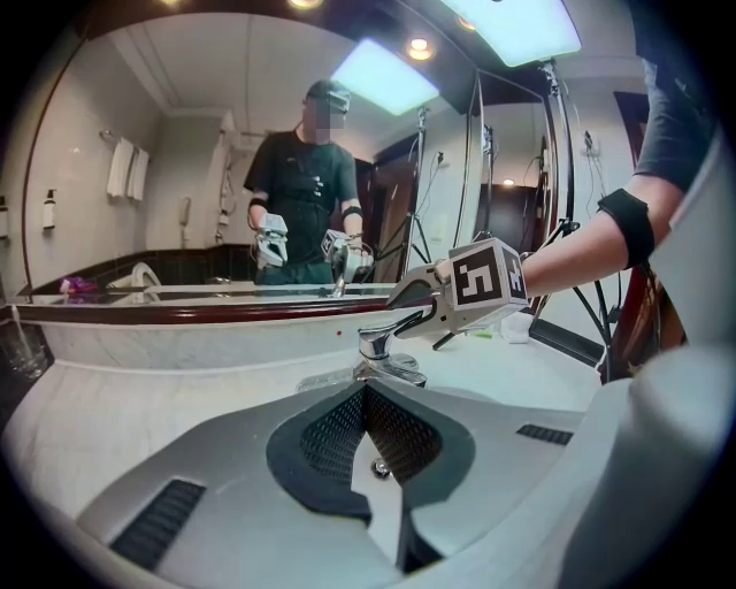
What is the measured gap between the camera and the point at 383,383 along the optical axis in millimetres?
99

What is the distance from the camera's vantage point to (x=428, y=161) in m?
1.001

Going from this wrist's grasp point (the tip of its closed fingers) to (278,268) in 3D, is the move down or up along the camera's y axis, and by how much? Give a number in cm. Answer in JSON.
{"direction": "up", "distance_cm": 16.8}

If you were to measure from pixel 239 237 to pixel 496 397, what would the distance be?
237.1cm

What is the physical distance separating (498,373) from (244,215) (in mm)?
2388

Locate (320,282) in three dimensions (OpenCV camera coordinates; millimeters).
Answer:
(-251, -53, 932)

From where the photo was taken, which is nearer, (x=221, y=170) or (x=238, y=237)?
(x=221, y=170)

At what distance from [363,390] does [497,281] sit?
146 millimetres

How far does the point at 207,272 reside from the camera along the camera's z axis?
1.302 metres

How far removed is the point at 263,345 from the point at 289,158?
2.702 ft

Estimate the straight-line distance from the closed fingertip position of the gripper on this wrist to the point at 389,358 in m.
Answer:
0.197

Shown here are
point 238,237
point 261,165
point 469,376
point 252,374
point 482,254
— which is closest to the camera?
point 482,254

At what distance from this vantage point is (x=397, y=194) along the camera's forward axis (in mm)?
1672

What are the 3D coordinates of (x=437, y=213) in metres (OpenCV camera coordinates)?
(0.449, -0.494, 0.988)

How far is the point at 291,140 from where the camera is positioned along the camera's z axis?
0.627 meters

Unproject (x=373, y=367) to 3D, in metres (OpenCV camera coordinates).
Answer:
(0.012, 0.126, 0.273)

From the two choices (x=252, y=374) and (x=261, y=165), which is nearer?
(x=252, y=374)

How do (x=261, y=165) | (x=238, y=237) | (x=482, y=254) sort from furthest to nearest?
(x=238, y=237) > (x=261, y=165) > (x=482, y=254)

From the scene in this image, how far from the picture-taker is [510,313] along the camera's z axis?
0.158m

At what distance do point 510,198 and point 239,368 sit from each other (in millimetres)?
1221

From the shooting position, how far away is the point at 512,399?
10.89 inches

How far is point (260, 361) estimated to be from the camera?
29.5cm

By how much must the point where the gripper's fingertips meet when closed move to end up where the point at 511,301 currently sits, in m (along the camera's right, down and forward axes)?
(0.120, -0.045, 0.017)

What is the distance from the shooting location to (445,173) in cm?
91.8

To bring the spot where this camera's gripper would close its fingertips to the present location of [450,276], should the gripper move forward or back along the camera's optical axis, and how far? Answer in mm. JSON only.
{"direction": "forward", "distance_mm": 84}

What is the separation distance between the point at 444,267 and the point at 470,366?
347mm
